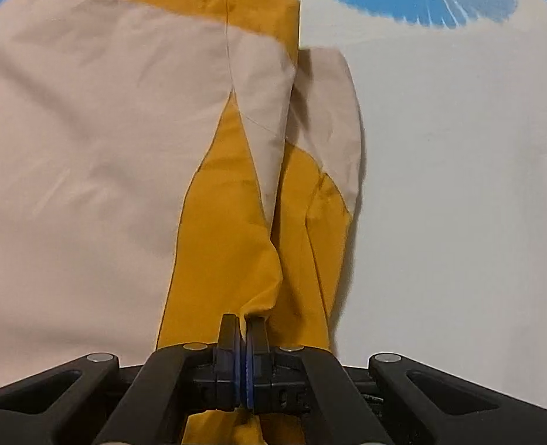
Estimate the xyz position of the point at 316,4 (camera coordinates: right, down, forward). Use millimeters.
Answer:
(51, -243, 452)

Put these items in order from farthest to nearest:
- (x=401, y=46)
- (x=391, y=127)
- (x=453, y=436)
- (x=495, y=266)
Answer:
(x=401, y=46)
(x=391, y=127)
(x=495, y=266)
(x=453, y=436)

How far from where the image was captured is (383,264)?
0.822 ft

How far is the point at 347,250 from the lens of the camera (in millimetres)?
259

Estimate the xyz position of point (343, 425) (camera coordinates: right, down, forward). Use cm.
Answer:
(1.2, 3.2, 6.5)

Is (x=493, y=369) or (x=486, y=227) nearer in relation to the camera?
(x=493, y=369)

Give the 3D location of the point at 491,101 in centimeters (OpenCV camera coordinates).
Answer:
(18.4, -10.1, 33.0)

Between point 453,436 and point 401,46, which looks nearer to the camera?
point 453,436

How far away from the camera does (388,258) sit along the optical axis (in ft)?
0.83

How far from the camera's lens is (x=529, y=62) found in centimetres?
36.3

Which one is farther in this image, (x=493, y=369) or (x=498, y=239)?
(x=498, y=239)

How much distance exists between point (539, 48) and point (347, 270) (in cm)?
34.5

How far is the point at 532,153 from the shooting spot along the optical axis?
0.957 feet

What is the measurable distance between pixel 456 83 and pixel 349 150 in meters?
0.18

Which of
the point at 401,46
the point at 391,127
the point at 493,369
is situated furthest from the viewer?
the point at 401,46

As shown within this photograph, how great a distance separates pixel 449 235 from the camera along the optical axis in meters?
0.26

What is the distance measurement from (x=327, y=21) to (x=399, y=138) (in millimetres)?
190

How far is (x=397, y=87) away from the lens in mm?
349

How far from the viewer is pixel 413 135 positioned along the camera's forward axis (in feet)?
1.03

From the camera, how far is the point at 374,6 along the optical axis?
440 mm

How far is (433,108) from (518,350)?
20.1 centimetres

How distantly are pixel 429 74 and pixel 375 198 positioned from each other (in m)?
0.15

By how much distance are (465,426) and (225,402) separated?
0.185 ft
